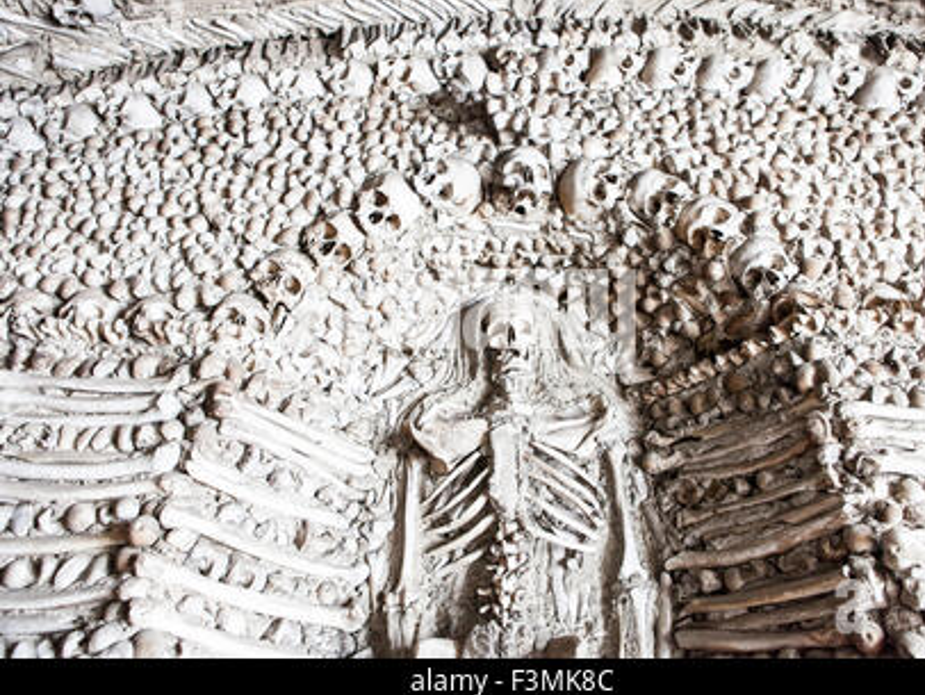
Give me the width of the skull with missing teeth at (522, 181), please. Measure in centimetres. 14.0
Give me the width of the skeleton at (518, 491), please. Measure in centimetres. 42.8
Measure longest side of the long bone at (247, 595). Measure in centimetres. 40.2
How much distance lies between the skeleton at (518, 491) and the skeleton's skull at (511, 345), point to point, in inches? 12.6
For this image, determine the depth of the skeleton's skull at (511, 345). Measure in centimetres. 184.2
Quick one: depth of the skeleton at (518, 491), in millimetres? 1682
